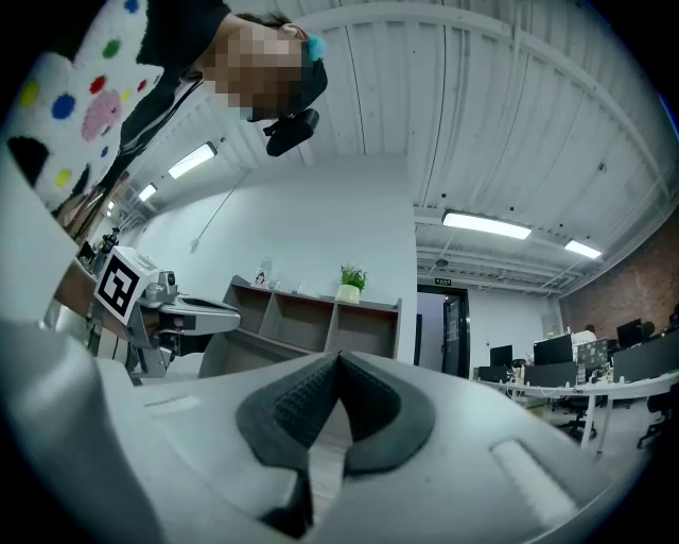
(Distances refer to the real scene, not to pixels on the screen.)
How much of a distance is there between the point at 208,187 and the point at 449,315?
5.47m

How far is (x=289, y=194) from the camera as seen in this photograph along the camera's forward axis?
1.31 meters

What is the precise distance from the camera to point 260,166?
177.1 centimetres

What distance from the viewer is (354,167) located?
1.35 m

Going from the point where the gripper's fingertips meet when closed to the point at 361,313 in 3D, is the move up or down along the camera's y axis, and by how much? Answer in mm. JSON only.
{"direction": "down", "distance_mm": 141}

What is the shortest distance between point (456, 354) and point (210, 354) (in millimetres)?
3972

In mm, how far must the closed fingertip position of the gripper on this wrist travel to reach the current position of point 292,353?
710

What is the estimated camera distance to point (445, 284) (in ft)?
8.42

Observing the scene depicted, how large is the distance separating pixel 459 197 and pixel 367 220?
1537 mm

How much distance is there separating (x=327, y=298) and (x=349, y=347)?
0.25m

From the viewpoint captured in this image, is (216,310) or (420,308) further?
(420,308)

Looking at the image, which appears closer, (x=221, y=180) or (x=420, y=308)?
(x=221, y=180)

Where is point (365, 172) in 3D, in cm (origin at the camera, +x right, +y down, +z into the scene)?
(23.1, -86.8, 127.7)

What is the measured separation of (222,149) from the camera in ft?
5.01

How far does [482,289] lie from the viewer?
2.90 m

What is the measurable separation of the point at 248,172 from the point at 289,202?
125.8 cm

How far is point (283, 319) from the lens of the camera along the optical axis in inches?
30.97

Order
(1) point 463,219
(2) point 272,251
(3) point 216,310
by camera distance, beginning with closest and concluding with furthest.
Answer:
(3) point 216,310
(2) point 272,251
(1) point 463,219

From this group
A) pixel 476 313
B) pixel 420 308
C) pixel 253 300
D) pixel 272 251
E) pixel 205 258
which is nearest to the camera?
pixel 253 300

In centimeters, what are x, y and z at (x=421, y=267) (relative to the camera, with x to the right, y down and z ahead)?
(165.9, -8.1, 302.3)

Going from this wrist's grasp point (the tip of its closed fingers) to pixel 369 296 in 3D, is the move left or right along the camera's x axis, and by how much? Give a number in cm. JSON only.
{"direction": "right", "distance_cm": 15.5}

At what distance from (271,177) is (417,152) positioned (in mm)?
1576

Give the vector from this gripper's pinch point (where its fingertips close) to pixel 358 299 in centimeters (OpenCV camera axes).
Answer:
(8.6, 6.4, 55.7)

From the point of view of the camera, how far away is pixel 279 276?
2.996ft

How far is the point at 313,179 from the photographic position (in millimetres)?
1361

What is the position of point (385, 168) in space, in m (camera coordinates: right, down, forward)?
(0.417, -0.924, 1.271)

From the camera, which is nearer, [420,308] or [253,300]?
[253,300]
